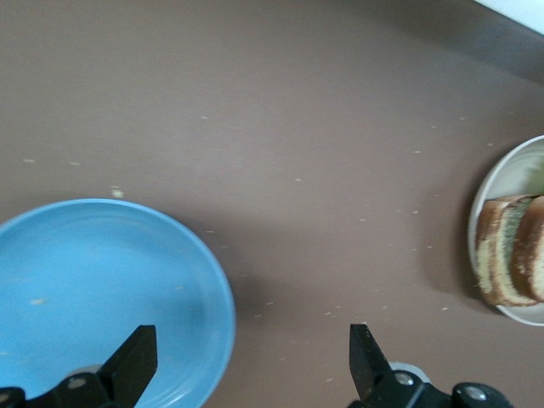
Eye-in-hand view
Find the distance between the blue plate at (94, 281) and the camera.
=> 25.9 cm
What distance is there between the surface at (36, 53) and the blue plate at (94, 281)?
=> 17.8 cm
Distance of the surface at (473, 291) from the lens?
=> 35.5 cm
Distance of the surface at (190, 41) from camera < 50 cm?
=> yes
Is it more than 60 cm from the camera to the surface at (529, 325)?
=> no
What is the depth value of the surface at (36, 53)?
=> 24.5 cm
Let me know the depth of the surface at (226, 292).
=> 26.3 cm
